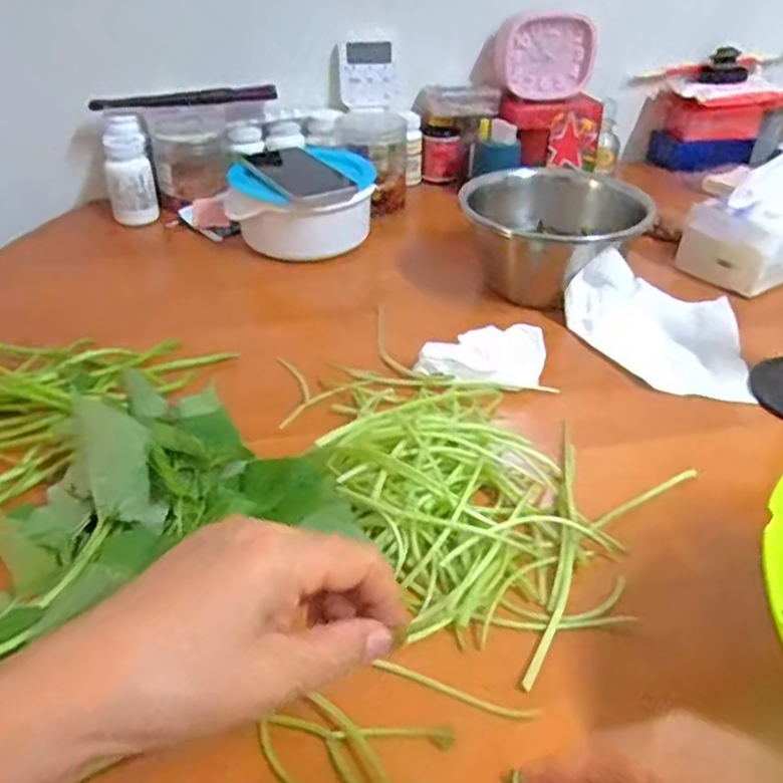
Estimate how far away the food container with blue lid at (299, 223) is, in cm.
77.3
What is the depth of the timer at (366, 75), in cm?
89.1
